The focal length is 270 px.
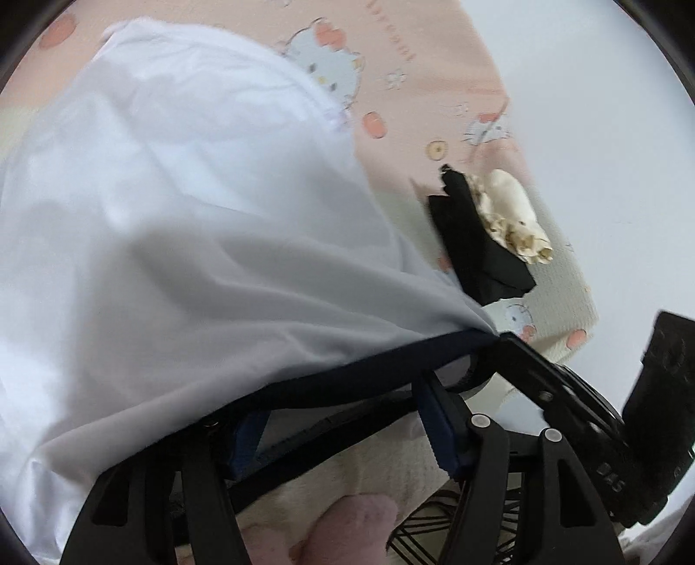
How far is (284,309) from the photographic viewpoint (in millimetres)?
98

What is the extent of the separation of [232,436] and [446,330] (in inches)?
3.83

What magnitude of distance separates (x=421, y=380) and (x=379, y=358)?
0.065 ft

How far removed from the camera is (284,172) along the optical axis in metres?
0.208

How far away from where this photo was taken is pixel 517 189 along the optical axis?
363 millimetres

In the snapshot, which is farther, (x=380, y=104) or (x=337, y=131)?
(x=380, y=104)

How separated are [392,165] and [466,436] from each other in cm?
49.2

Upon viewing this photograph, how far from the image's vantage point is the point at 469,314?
0.380 ft

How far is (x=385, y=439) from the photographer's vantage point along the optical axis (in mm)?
170

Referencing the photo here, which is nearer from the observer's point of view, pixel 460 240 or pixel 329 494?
pixel 329 494

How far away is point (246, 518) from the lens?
93 millimetres

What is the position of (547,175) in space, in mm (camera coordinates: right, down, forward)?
(542, -325, 510)

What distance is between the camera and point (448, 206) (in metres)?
0.409

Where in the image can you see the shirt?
(182, 243)

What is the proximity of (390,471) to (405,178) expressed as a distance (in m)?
0.484

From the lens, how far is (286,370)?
0.080 meters

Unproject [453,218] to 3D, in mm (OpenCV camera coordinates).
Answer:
(178, -128, 400)

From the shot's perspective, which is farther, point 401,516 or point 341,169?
point 341,169
